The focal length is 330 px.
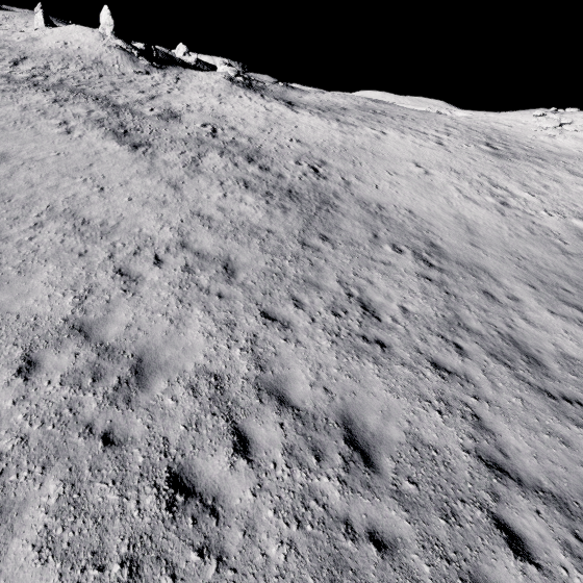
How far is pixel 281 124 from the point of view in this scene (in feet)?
82.1

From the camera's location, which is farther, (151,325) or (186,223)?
(186,223)

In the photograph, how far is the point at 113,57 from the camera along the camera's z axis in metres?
33.8

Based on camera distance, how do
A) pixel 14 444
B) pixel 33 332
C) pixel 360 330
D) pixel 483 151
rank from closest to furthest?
pixel 14 444 < pixel 33 332 < pixel 360 330 < pixel 483 151

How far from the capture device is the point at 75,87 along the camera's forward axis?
79.2ft

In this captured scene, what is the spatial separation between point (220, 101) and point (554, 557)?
3300 cm

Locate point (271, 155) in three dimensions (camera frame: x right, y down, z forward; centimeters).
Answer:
(-117, -776, 1861)

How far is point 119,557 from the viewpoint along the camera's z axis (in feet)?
13.1

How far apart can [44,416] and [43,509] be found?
1.46 metres

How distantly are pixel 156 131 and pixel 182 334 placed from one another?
1625 cm

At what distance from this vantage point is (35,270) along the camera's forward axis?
8.09 metres

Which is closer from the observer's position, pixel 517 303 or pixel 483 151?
pixel 517 303

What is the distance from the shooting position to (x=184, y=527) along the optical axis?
4.37 metres

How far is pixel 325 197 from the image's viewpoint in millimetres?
15245

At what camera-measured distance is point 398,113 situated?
36672 mm

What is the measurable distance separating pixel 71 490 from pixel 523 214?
21.6 m

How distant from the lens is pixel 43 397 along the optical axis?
5482 millimetres

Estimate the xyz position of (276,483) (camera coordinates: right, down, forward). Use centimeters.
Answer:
(-23, 282, 503)

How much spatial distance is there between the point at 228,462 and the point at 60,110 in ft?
75.4

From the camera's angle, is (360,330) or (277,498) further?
(360,330)

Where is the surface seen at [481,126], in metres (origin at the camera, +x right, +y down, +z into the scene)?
(19.63, -17.15, 34.53)

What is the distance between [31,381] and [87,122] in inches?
709

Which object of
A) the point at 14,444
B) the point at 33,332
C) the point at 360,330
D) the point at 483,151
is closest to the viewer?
the point at 14,444
